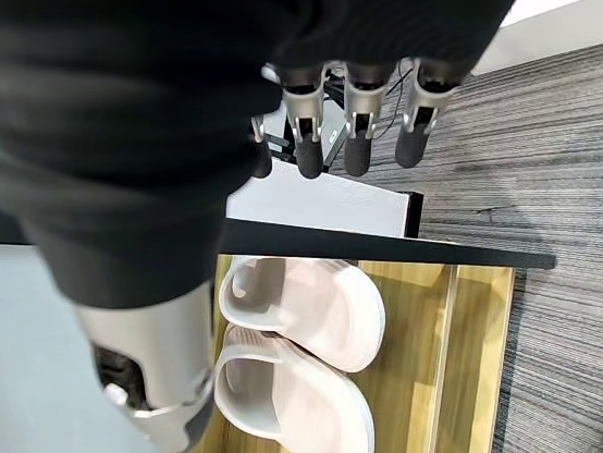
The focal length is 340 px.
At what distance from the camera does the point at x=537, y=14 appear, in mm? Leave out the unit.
489

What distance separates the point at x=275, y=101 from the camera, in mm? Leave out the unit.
63

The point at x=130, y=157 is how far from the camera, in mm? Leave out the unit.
44

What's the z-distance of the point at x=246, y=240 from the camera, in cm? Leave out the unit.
24.1

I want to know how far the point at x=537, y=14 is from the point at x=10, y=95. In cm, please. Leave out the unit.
63.3

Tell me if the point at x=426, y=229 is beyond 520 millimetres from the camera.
yes

